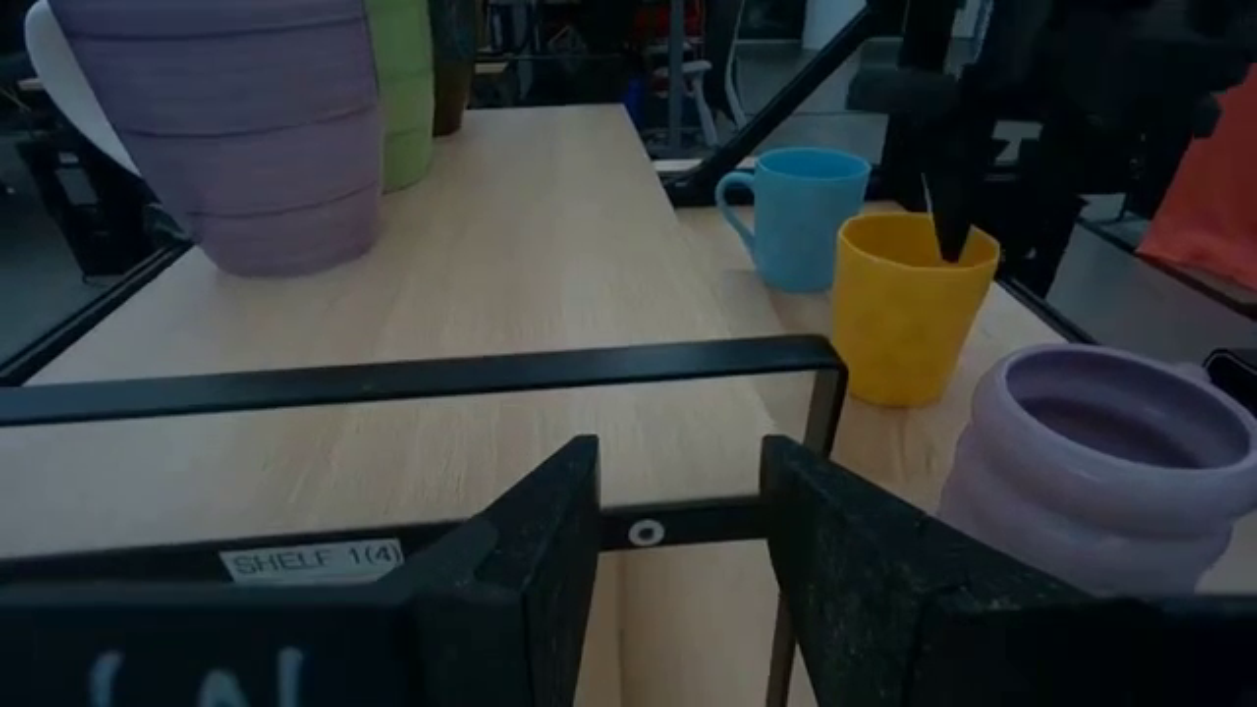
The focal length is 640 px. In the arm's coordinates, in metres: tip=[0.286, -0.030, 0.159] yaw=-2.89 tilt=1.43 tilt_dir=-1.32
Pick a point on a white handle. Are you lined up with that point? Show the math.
White handle: pixel (50, 52)
Going straight down, the gripper lands at: (689, 537)
Error right in the image ≈ -0.176 m
Error up in the image ≈ 0.114 m
Image right, in the arm's axes = (cos(yaw), sin(yaw)) = (cos(-2.89), sin(-2.89)) = (-0.969, -0.249)
Image up, in the arm's axes = (-sin(yaw), cos(yaw)) = (0.249, -0.969)
Move = error right × image right + error up × image up = -0.176 × (-0.969, -0.249) + 0.114 × (0.249, -0.969) = (0.199, -0.067) m
New position = tip + move = (0.286, -0.030) + (0.199, -0.067) = (0.485, -0.097) m
Distance to move = √(0.199² + (-0.067)²) = 0.210 m
Lined up (within 0.02 m)? 0.210 ≥ 0.02, so no
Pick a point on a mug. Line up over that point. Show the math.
Mug: pixel (800, 189)
Going straight down, the gripper lands at: (689, 537)
Error right in the image ≈ 0.116 m
Error up in the image ≈ 0.394 m
Image right, in the arm's axes = (cos(yaw), sin(yaw)) = (cos(-2.89), sin(-2.89)) = (-0.969, -0.249)
Image up, in the arm's axes = (-sin(yaw), cos(yaw)) = (0.249, -0.969)
Move = error right × image right + error up × image up = 0.116 × (-0.969, -0.249) + 0.394 × (0.249, -0.969) = (-0.014, -0.411) m
New position = tip + move = (0.286, -0.030) + (-0.014, -0.411) = (0.272, -0.441) m
Distance to move = √((-0.014)² + (-0.411)²) = 0.411 m
Lined up to begin with (within 0.02 m)? 0.411 ≥ 0.02, so no
